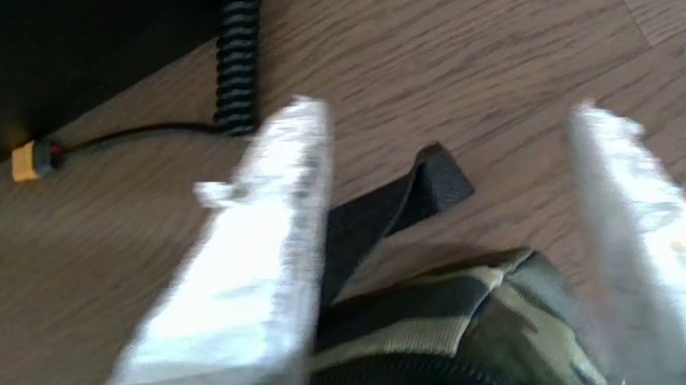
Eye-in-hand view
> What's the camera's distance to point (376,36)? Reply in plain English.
Along the camera's viewing axis, point (376,36) is 30.6 cm out.
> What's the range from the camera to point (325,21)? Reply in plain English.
Point (325,21) has a depth from the camera of 31.6 cm.
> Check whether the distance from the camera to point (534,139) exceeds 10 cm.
yes
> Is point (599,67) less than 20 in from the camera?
yes
